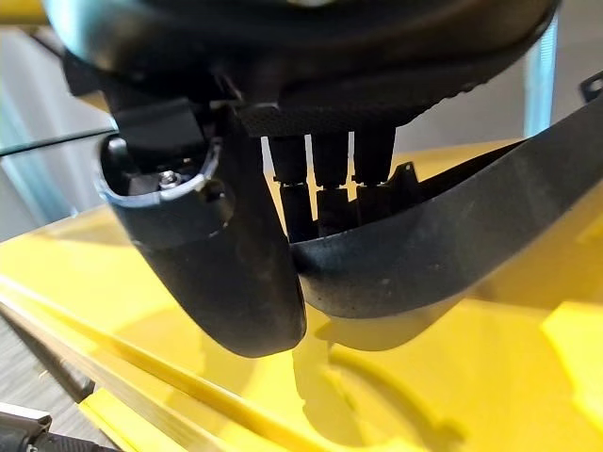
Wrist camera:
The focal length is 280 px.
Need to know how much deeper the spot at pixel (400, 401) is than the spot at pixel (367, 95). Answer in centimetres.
5.8
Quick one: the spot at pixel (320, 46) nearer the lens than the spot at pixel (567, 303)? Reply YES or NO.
YES
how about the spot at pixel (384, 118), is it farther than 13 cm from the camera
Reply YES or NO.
NO
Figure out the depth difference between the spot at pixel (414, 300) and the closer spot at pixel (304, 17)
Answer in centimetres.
5.3
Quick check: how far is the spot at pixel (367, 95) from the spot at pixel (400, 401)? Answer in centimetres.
10.9
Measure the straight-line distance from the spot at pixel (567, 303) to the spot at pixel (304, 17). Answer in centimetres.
16.4
